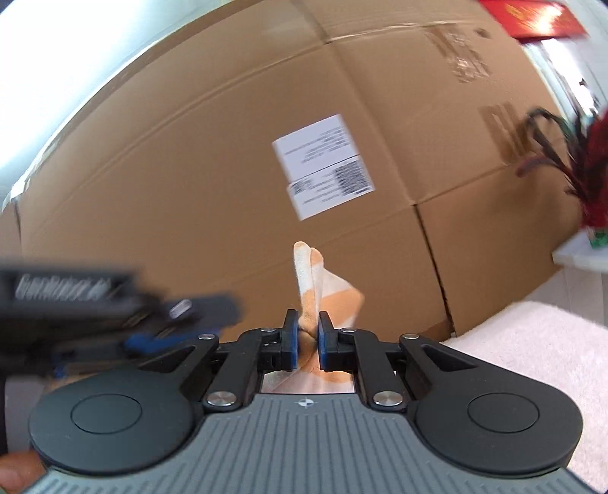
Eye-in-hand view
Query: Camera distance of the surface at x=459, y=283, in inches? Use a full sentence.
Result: The depth of the surface at x=459, y=283 is 10.9 in.
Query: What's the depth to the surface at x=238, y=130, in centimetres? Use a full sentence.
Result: The camera is separated from the surface at x=238, y=130 by 27.0 cm.
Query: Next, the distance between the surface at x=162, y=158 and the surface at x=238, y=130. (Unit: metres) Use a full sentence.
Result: The real-world distance between the surface at x=162, y=158 and the surface at x=238, y=130 is approximately 0.094 m.
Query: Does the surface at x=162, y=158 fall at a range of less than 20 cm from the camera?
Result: nope
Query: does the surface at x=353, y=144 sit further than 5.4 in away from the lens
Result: yep
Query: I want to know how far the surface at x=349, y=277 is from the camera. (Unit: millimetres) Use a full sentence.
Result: Relative to the camera, the surface at x=349, y=277 sits at a depth of 277 mm.
